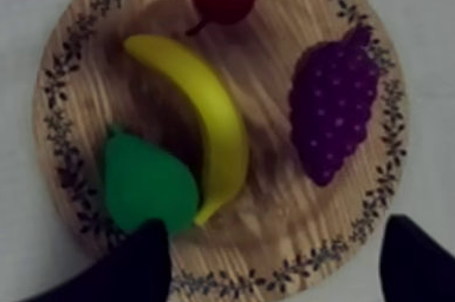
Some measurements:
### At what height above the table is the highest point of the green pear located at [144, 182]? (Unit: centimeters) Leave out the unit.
5.1

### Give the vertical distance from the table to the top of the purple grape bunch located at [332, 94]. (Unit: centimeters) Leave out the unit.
4.9

